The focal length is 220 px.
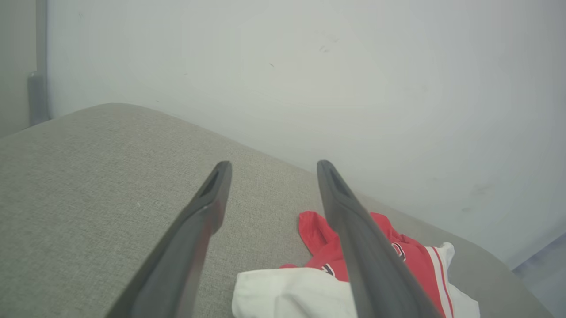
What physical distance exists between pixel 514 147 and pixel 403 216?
53.1 cm

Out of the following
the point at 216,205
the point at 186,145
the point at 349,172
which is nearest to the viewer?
the point at 216,205

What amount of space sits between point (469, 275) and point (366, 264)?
512 millimetres

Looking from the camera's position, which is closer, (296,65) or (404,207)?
(296,65)

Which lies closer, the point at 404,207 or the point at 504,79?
the point at 504,79

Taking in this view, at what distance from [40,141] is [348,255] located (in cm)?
38.2

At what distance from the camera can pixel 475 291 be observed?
0.353 meters

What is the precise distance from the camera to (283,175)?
43.3 cm

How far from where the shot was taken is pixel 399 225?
0.440 m

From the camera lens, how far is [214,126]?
2.164 feet

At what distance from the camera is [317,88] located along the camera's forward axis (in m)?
0.603

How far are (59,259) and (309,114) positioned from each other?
22.49 inches

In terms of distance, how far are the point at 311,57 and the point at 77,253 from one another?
22.63 inches

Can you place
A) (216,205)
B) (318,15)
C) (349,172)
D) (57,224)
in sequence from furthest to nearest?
(349,172) > (318,15) > (57,224) > (216,205)

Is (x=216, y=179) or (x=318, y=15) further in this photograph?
(x=318, y=15)

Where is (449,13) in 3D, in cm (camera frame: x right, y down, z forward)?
(42.1, -34.2, 51.7)

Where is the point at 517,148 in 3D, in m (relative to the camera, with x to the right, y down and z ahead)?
(0.769, -0.009, 0.663)

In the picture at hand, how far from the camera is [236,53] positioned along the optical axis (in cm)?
57.2

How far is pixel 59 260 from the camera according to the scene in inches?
6.66

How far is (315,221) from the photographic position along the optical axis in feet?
1.026

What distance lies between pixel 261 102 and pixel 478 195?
2.682 ft

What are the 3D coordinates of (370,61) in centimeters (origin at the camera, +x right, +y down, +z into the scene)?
(23.9, -23.8, 57.0)

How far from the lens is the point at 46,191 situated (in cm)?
21.0
